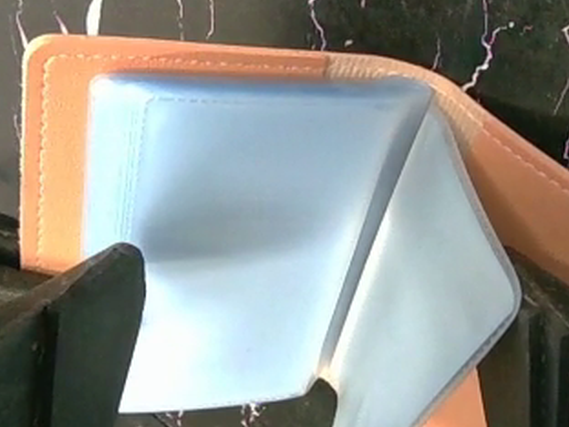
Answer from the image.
[INFO] pixel (144, 20) camera range (centimeters): 21.9
[INFO] pixel (462, 196)-pixel (181, 254) closer to camera: pixel (462, 196)
[INFO] pixel (101, 53) depth (from camera) (centimeters): 13.3
[INFO] pixel (362, 232) distance from lens (centimeters): 16.4
[INFO] pixel (562, 128) distance from viewpoint (centimeters): 13.9
[INFO] viewer distance to pixel (86, 62) (centimeters): 13.3
